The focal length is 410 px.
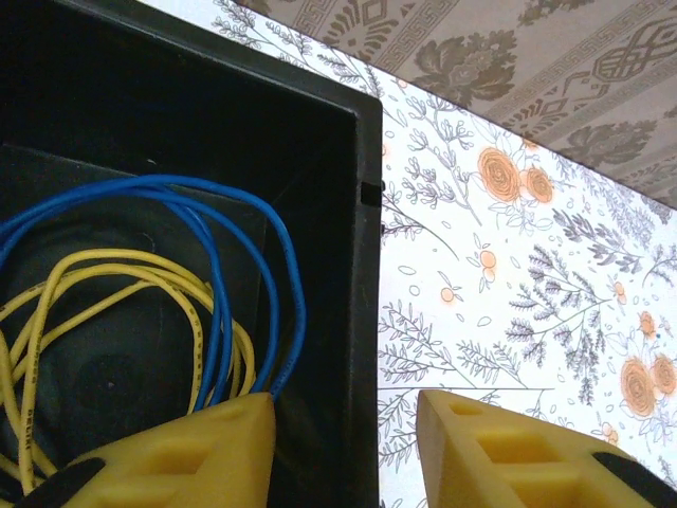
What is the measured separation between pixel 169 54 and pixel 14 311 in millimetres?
94

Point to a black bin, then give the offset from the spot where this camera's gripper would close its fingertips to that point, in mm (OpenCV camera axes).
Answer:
(365,265), offset (5, -33, 19)

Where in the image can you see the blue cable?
(160, 181)

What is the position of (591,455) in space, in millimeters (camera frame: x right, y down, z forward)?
(38, 31, 62)

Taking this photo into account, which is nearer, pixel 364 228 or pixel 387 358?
pixel 364 228

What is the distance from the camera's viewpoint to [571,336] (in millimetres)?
271

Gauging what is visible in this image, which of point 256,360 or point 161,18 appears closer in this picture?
point 161,18

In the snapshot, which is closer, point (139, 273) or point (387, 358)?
point (139, 273)

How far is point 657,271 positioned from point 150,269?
0.40m

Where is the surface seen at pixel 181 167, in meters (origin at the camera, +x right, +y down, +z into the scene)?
(-0.062, -0.033, 0.159)

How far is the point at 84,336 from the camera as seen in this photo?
13.9cm

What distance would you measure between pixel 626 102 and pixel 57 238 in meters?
0.32

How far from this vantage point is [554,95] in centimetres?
26.4

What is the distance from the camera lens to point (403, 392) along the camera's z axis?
0.20 meters

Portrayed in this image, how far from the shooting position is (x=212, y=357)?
0.14 meters

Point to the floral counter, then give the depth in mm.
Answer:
(475, 316), 234 mm

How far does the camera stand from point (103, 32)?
0.10m

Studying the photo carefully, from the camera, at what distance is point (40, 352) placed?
0.13 m

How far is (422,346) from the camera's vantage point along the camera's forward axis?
0.21 meters

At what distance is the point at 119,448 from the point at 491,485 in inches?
2.28
